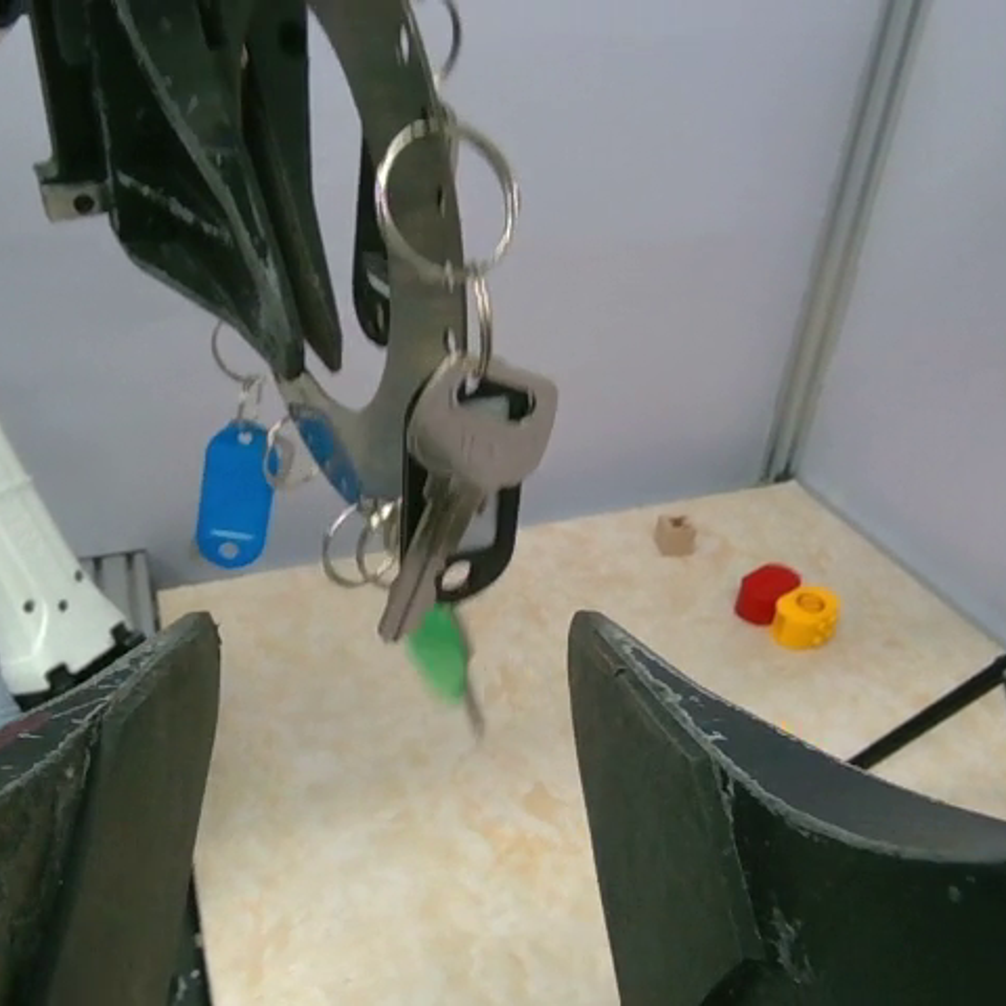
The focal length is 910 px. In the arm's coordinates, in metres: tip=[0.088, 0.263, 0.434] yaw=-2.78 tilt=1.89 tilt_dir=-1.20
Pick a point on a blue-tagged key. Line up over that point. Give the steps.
Blue-tagged key: pixel (235, 508)
Where the gripper would land: below the picture
Offset right in the picture: about -0.050 m
Offset up in the picture: about 0.123 m
Picture right, in the arm's axes = (cos(yaw), sin(yaw)) = (cos(-2.78), sin(-2.78)) = (-0.935, -0.354)
Picture up, in the arm's axes = (-sin(yaw), cos(yaw)) = (0.354, -0.935)
Move = offset right * picture right + offset up * picture up = -0.050 * (-0.935, -0.354) + 0.123 * (0.354, -0.935) = (0.090, -0.097) m
Goal = tip + move = (0.088, 0.263) + (0.090, -0.097) = (0.178, 0.166) m
Distance to move = sqrt(0.090^2 + (-0.097)^2) = 0.132 m
Lined up before moving (within 0.02 m)? 0.132 >= 0.02, so no
